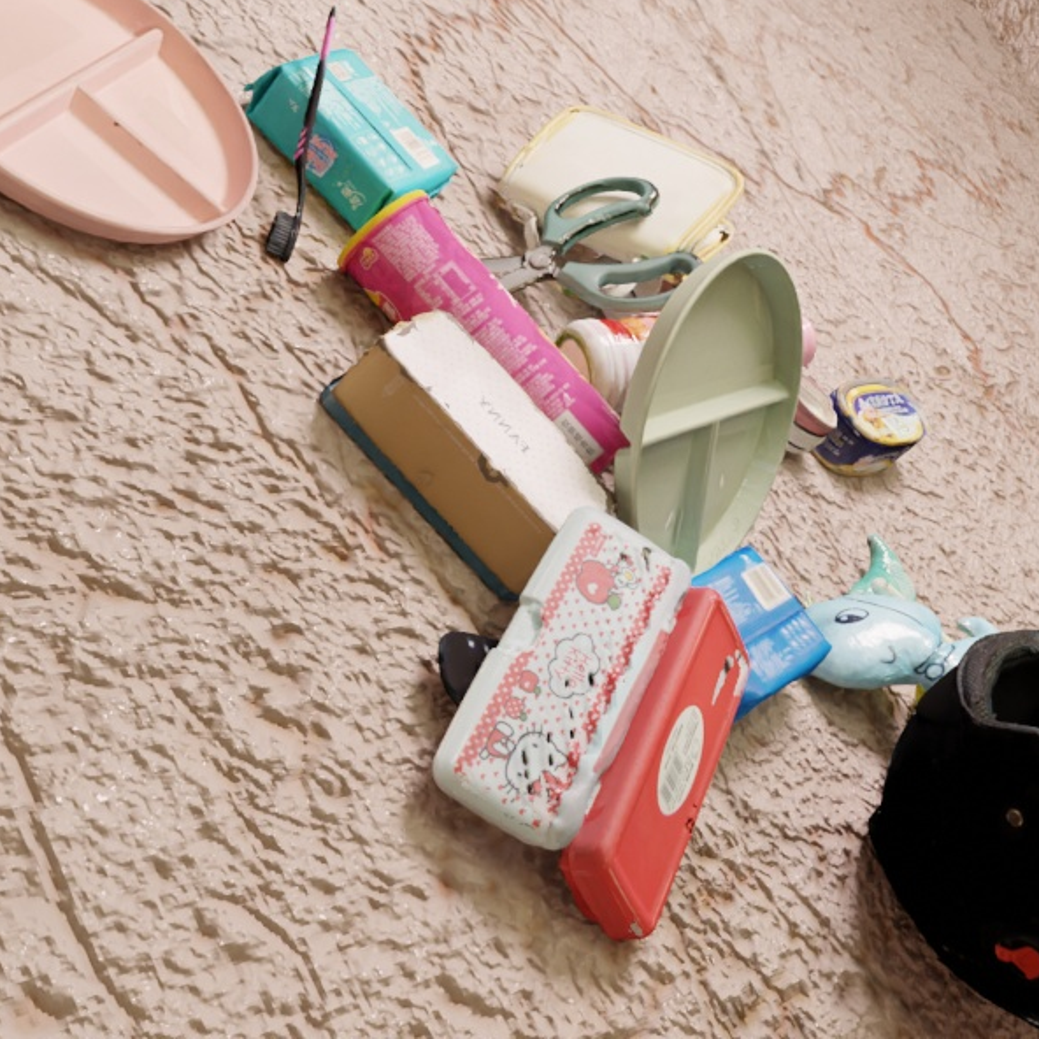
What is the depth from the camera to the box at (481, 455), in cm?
94.5
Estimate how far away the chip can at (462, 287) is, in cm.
101.4
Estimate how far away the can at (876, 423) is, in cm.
139.6
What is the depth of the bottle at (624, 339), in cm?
114.0
